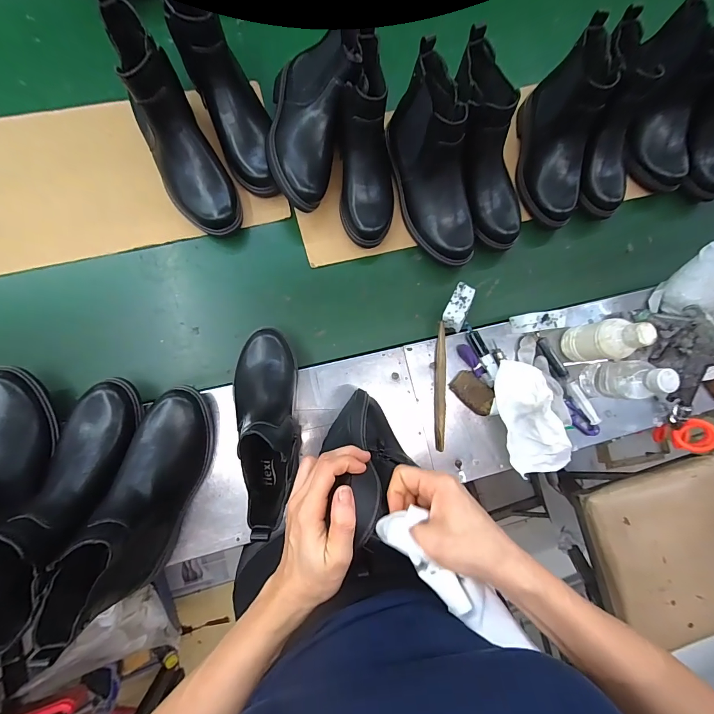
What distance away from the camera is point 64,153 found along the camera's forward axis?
1.860 ft

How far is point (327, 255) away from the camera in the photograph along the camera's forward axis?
60.1 centimetres

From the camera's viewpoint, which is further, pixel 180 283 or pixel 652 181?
pixel 652 181

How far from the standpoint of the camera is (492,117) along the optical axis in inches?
20.22

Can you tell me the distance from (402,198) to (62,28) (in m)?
0.670

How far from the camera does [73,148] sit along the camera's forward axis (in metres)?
0.566

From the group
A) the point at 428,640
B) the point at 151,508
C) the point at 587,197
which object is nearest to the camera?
the point at 428,640

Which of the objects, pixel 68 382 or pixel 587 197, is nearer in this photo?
pixel 68 382

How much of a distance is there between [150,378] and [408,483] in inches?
17.19

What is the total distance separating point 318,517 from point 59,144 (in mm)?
692

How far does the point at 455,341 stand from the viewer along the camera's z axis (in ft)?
1.913

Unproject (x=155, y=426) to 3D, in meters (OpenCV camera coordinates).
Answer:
(-0.267, 0.092, 0.474)

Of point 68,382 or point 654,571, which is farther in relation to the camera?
point 654,571

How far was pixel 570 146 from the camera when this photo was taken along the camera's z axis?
0.594 meters

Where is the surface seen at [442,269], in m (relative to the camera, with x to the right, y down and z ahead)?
(0.151, -0.155, 0.636)

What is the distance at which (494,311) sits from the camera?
61.2 cm

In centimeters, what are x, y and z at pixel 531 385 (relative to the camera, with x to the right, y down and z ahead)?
(24.7, 4.0, 50.6)

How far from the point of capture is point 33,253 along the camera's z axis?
55.7 cm

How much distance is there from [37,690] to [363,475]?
897 mm

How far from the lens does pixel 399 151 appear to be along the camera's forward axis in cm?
58.2

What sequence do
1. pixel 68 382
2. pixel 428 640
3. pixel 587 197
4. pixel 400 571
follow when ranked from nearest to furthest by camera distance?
1. pixel 428 640
2. pixel 400 571
3. pixel 68 382
4. pixel 587 197

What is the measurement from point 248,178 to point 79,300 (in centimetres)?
33.0

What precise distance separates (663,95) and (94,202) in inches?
37.71
